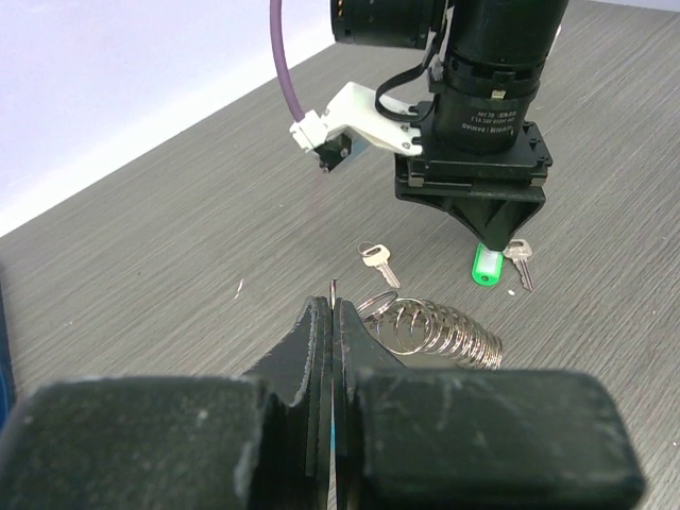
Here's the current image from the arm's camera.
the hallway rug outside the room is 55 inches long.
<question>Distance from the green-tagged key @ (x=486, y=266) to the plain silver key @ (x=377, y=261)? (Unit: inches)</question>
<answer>Roughly 3.7 inches</answer>
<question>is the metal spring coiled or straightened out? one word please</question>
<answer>coiled</answer>
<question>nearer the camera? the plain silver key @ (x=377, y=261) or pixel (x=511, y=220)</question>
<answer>Pixel (x=511, y=220)</answer>
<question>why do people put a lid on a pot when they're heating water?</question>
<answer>a lid traps the heat and steam so the water boils faster.</answer>
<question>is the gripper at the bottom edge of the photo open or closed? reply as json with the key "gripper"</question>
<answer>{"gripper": "closed"}</answer>
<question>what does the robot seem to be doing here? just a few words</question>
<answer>sorting or picking up keys</answer>
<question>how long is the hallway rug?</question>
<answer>the hallway rug is 55 inches long.</answer>
